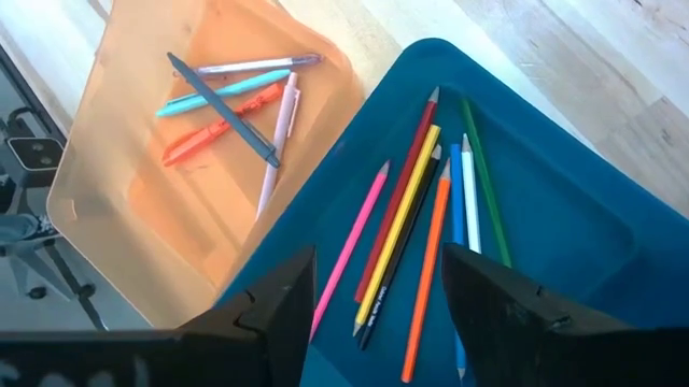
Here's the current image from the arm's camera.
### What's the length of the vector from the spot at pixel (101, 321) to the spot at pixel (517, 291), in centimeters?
219.6 centimeters

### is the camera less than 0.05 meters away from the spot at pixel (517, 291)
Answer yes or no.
no

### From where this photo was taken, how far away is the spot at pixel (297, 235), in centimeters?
27.7 centimeters

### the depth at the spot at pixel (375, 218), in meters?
0.268 meters

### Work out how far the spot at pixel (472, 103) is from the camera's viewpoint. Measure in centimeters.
23.2 centimeters

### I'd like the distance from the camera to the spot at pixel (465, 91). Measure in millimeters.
228 millimeters

